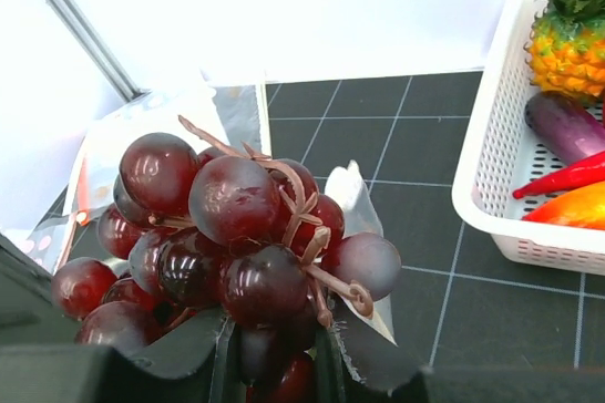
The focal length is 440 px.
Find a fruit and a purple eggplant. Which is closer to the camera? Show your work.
Fruit: at (82, 280), depth ≈ 13.2 cm
Purple eggplant: at (557, 120), depth ≈ 40.5 cm
Comparison: 13.2 < 40.5
Answer: fruit
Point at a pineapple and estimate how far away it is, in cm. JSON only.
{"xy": [582, 50], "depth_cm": 38.8}
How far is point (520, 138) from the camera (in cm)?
43.6
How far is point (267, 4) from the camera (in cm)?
60.9
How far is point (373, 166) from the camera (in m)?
0.52
